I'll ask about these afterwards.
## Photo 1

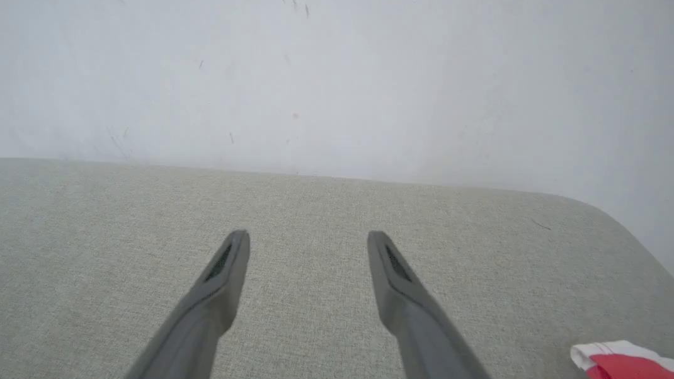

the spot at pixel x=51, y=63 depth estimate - 52.0 cm
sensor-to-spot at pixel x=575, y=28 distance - 41.3 cm
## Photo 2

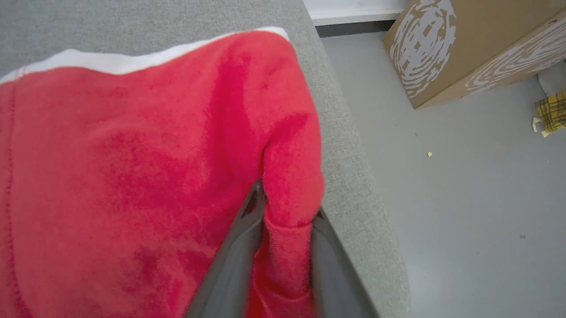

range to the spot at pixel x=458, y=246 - 47.7 cm
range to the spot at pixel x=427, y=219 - 48.8 cm
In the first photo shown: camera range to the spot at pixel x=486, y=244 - 32.4 cm
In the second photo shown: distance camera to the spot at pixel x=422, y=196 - 50.2 cm
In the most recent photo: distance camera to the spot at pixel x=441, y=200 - 50.5 cm
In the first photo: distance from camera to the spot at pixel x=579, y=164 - 51.3 cm
